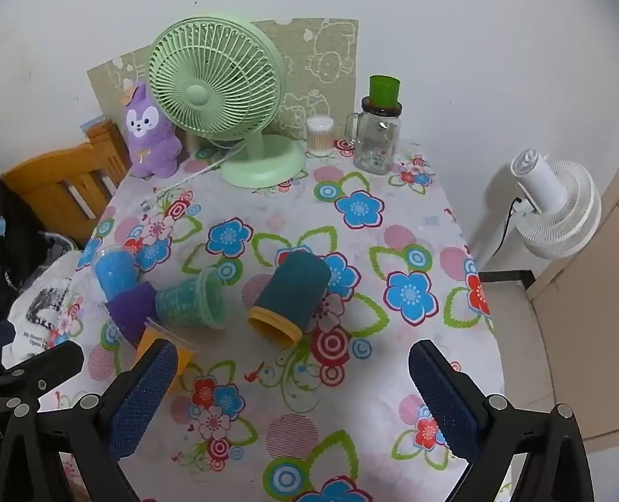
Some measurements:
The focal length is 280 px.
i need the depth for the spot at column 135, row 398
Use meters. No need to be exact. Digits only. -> 0.07
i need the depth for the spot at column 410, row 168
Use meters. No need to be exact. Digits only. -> 0.54
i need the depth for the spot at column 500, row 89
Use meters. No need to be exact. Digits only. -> 0.47
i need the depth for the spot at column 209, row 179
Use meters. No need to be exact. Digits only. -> 0.53
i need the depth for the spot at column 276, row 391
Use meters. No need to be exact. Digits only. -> 0.29
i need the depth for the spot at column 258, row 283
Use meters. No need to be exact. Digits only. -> 0.38
